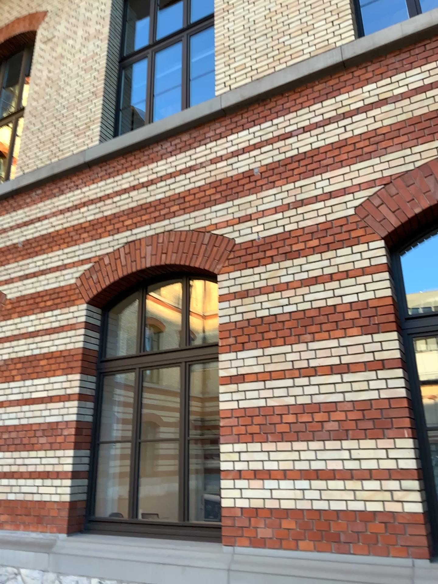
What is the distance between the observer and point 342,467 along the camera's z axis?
3619mm

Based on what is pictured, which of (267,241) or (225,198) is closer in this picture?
(267,241)

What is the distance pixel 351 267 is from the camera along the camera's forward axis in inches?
161

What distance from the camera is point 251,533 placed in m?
3.81

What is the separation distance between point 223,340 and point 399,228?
1796 millimetres

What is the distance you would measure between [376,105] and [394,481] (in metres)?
3.18

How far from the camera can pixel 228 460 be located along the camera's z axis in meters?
4.05

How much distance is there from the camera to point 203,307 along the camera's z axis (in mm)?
4926

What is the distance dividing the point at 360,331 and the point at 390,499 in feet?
4.04

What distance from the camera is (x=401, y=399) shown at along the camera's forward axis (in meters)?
3.55

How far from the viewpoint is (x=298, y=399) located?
12.9 ft

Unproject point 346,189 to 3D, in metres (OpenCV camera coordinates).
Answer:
(1.14, -0.85, 4.30)

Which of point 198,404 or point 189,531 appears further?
point 198,404

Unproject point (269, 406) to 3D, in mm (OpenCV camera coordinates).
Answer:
(426, 1001, 4039)

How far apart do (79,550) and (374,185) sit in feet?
13.6

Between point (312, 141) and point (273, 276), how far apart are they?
4.53ft

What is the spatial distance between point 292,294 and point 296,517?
178cm

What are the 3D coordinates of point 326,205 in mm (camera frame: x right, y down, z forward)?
(971, -723, 4355)

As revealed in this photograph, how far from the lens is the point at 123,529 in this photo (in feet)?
15.9

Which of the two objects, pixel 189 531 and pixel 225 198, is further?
pixel 225 198

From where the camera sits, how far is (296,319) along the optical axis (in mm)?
4148
